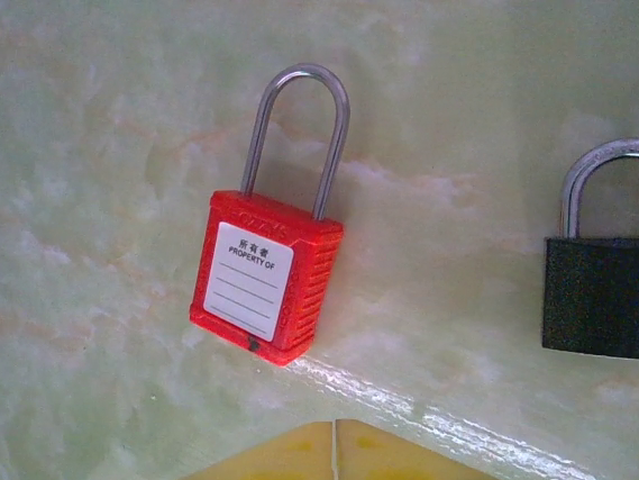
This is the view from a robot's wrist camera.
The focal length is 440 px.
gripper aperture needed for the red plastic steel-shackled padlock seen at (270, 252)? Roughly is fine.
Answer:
Around 4 centimetres, I'd say.
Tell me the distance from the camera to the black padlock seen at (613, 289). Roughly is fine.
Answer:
The depth is 10 centimetres.
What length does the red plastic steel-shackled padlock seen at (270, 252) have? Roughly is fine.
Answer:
Best guess, 9 centimetres.
